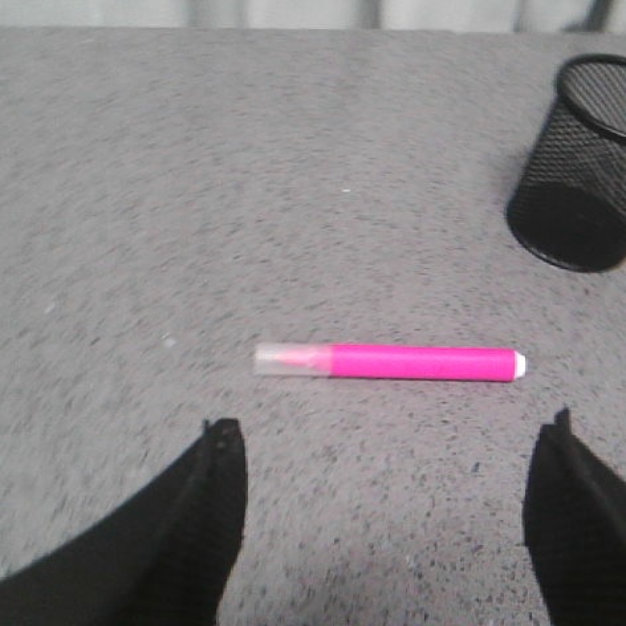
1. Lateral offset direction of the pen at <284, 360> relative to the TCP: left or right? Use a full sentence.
Relative to the end effector, the pen at <284, 360> falls on the left.
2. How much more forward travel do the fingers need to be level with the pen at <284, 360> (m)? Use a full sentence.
In the gripper's forward direction, the gap from the tips to the pen at <284, 360> measures 0.176 meters.
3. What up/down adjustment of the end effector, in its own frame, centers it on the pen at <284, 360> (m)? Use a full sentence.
The up/down move of the end effector in its own frame that lines it up with the pen at <284, 360> is 0.070 meters down.
